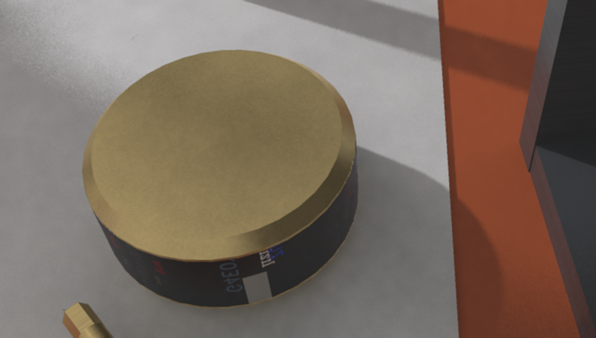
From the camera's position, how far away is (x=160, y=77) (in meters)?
0.253

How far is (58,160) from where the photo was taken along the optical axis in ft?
0.922

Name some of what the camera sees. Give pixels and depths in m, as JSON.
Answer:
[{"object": "can", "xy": [224, 177], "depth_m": 0.223}]

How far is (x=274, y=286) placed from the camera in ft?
0.744

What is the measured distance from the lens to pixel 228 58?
0.256 metres

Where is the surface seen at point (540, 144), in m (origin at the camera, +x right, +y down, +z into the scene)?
(0.079, -0.008, 0.251)

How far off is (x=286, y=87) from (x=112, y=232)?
0.232ft

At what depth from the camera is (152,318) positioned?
236 millimetres

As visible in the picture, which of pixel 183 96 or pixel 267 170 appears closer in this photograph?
pixel 267 170

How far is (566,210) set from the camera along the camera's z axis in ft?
0.766

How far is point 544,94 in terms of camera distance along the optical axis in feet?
0.769

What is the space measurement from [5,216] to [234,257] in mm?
101

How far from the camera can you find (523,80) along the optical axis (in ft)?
0.948

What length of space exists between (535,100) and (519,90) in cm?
4.2

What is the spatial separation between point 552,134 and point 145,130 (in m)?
0.130

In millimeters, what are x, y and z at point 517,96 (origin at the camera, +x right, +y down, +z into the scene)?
(81, -27, 284)

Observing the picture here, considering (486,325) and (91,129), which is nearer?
(486,325)

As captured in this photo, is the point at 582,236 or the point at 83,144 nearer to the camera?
the point at 582,236
